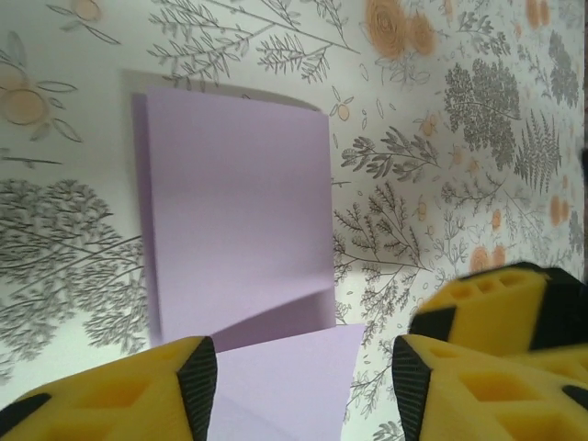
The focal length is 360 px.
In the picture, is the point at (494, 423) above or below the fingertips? below
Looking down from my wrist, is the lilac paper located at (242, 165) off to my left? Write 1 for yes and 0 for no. 1
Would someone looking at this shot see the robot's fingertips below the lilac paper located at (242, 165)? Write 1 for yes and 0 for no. 1
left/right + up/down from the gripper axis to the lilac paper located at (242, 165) 2.8 cm left, 2.2 cm up
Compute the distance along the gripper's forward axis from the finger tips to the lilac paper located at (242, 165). about 9.3 cm
